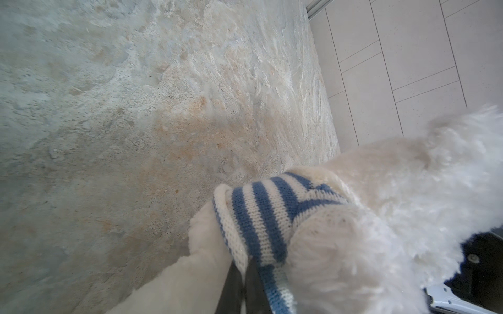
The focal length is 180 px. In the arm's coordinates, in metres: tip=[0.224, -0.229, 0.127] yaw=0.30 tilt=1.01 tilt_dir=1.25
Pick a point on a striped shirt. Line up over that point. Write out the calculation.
Striped shirt: pixel (258, 217)
Where the gripper would land: (241, 268)
Error right in the picture ≈ 0.000 m
Error up in the picture ≈ 0.024 m
Picture right, in the arm's axes = (cos(yaw), sin(yaw)) = (cos(0.30), sin(0.30)) = (0.955, 0.296)
Picture up, in the arm's axes = (-sin(yaw), cos(yaw)) = (-0.296, 0.955)
Move = error right · picture right + error up · picture up = 0.000 · (0.955, 0.296) + 0.024 · (-0.296, 0.955) = (-0.007, 0.023) m
Goal = tip + move = (0.224, -0.229) + (-0.007, 0.023) = (0.217, -0.206) m
Length of the move = √((-0.007)² + 0.023²) = 0.024 m
Lined up to begin with (within 0.02 m)? 0.024 ≥ 0.02, so no
